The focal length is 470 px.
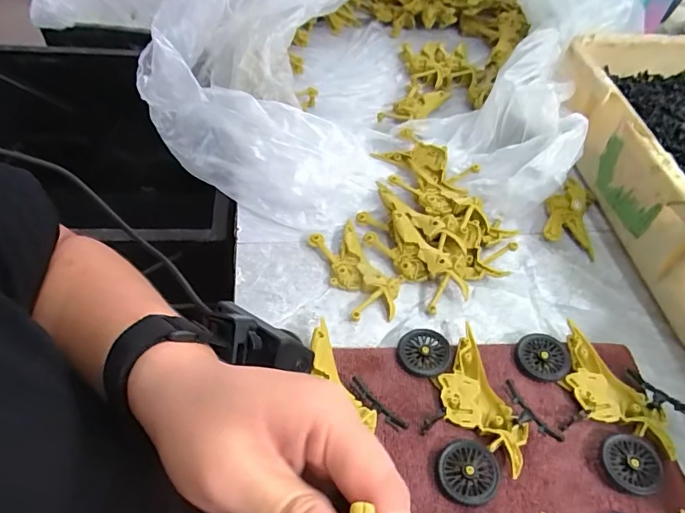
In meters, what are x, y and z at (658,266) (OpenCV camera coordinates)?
(0.266, 0.009, 0.399)

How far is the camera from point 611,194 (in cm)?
45.3

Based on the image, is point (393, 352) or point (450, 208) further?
point (450, 208)

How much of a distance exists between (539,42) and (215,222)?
41.1 centimetres

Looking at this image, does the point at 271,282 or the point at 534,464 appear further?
the point at 271,282

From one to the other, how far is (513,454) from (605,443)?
6.6 centimetres

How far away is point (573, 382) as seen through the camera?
1.120 ft

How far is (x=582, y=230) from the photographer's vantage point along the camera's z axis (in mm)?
440

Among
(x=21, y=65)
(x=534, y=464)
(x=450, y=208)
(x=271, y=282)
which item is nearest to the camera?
(x=534, y=464)

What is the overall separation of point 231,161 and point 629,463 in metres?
0.383

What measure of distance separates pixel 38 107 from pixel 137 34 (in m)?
0.224

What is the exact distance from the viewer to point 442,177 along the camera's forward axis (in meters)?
0.463

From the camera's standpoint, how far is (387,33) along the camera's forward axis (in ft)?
2.198

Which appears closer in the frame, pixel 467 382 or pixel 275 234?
pixel 467 382

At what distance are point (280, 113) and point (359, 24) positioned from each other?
1.040 feet

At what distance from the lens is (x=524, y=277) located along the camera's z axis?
16.37 inches

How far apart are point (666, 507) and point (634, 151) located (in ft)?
0.889

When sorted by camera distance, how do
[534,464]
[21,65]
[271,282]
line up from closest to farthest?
[534,464], [271,282], [21,65]

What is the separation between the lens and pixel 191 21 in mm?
493

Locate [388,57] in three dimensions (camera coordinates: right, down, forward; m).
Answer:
(0.061, -0.264, 0.629)

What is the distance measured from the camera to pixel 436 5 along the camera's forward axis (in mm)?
670

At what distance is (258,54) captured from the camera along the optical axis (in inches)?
18.75

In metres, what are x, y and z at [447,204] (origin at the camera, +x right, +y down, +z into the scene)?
(0.095, -0.047, 0.431)
